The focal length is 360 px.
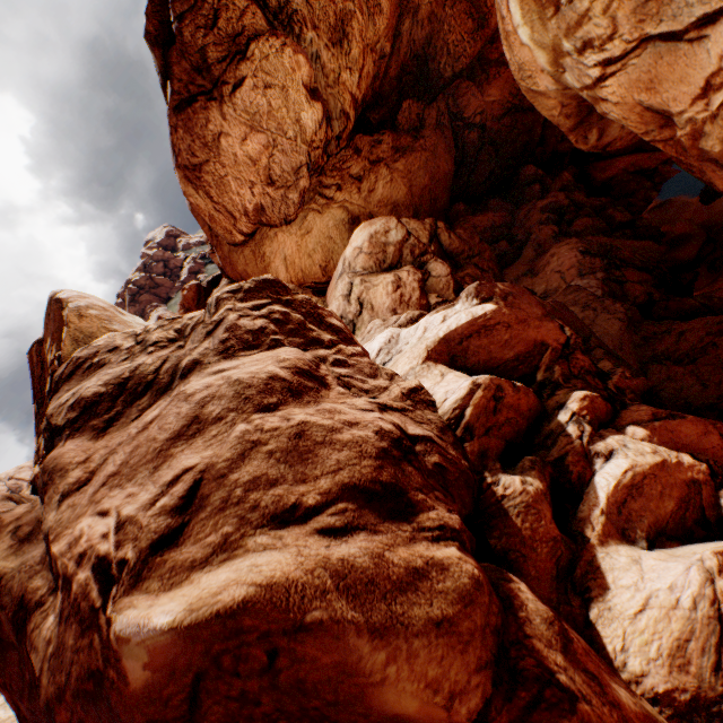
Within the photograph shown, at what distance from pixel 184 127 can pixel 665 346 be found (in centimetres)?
3289

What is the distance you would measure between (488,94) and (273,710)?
38.6m

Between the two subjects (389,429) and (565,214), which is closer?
(389,429)

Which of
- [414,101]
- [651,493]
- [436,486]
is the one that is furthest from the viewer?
[414,101]

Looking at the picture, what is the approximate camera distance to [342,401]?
10.4 metres

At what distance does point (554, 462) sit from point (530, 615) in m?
4.99

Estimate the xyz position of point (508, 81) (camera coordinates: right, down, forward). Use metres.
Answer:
(12.00, -22.76, 29.42)

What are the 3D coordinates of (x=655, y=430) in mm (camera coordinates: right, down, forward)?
(8777, 2072, 10781)

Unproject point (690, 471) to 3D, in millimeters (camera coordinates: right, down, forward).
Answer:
(9102, 3044, 9992)

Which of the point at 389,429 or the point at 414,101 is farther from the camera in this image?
the point at 414,101

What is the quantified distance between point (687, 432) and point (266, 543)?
40.0ft

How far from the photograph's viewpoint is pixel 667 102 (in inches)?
387

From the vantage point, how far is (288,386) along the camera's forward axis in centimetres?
1027

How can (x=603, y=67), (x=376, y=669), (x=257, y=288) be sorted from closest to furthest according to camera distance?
(x=376, y=669) < (x=603, y=67) < (x=257, y=288)

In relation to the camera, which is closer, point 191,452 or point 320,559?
point 320,559

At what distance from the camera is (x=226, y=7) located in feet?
69.4

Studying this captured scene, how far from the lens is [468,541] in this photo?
7.62 m

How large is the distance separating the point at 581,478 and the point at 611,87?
11.8m

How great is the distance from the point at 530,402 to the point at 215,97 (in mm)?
27291

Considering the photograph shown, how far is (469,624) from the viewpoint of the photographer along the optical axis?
20.4 ft

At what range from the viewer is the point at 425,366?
1309cm

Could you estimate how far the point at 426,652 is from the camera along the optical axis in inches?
232

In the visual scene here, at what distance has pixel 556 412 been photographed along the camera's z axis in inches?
468
